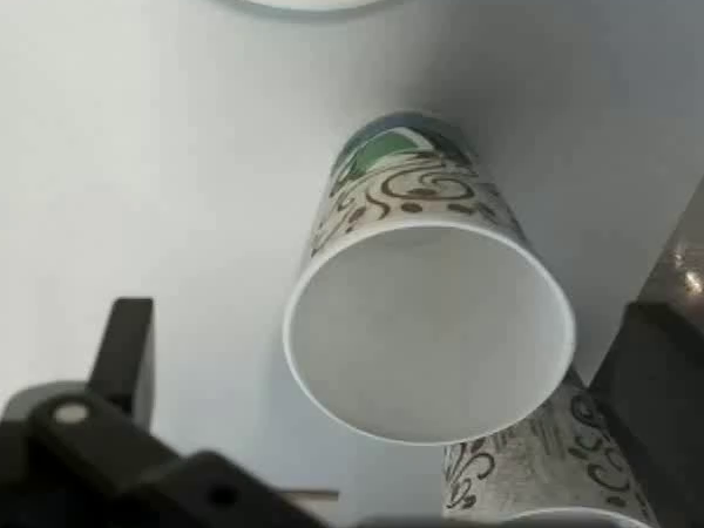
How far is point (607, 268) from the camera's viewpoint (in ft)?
1.295

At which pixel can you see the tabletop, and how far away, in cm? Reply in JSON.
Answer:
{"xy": [75, 168], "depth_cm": 36.4}

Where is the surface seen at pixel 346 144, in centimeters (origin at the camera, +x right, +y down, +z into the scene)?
(-0.3, -4.9, 35.4)

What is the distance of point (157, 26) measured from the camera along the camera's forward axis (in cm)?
33.0

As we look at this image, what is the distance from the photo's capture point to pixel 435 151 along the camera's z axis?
30.8cm

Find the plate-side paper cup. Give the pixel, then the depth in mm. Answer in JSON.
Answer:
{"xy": [428, 279], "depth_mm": 352}

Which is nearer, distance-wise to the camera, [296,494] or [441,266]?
[441,266]

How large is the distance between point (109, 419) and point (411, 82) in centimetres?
25.9

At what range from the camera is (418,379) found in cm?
31.7

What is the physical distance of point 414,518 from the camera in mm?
484

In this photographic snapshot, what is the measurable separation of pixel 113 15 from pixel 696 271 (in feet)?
1.452

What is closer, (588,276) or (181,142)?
(181,142)

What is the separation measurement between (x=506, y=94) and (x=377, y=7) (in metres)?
0.062

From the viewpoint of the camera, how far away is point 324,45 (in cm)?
33.7

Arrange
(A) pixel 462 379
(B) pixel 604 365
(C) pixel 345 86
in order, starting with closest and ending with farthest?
(A) pixel 462 379 → (C) pixel 345 86 → (B) pixel 604 365

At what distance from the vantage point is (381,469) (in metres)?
0.465

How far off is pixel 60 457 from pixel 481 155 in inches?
11.20

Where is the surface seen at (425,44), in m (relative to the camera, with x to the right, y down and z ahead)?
(0.027, -0.085, 0.338)

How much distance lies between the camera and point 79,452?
10.4 centimetres
